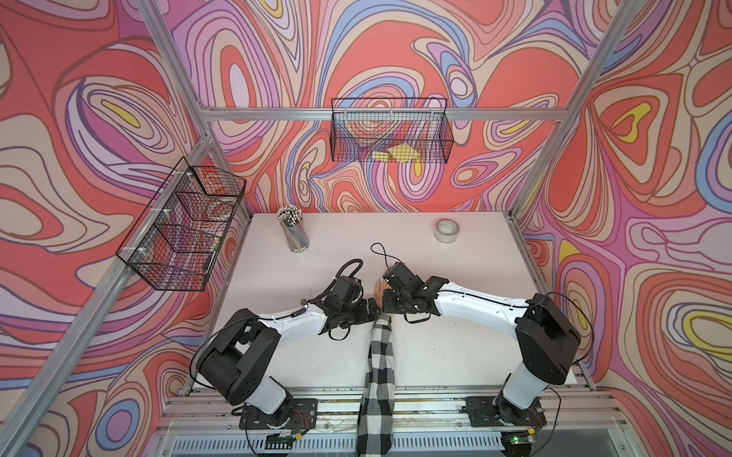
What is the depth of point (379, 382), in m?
0.75
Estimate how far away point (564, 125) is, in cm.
92.9
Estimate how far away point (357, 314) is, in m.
0.80
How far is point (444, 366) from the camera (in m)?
0.84
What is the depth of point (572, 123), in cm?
92.2
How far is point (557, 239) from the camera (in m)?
0.99
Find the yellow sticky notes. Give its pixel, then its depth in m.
(404, 153), 0.931 m
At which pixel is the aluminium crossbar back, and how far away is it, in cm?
(207, 114), 89.5 cm
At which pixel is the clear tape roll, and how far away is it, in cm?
(446, 230), 116.2 cm
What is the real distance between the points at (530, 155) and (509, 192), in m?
0.18
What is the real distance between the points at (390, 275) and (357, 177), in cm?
57.2
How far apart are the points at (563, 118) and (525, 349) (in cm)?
82.7
